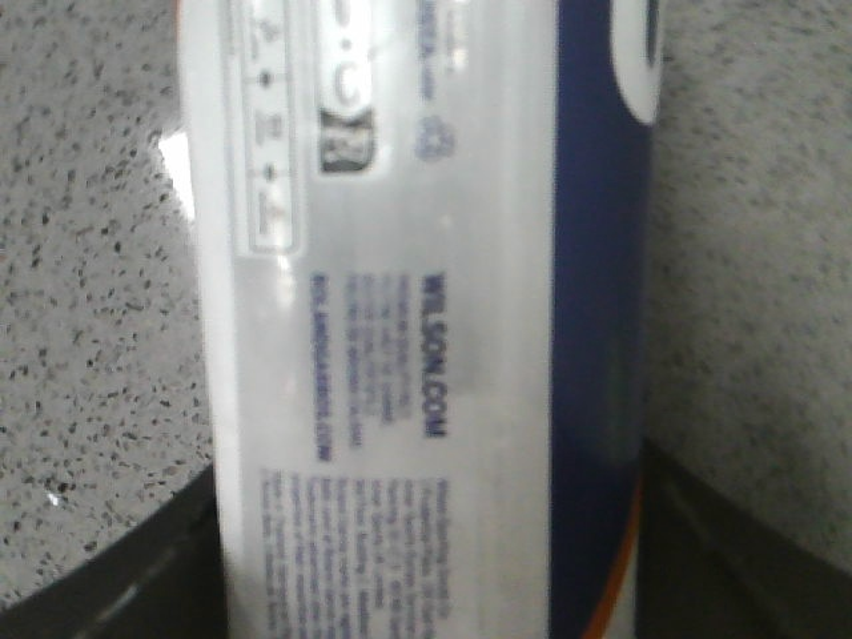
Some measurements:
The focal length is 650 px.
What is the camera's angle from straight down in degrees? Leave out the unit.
1

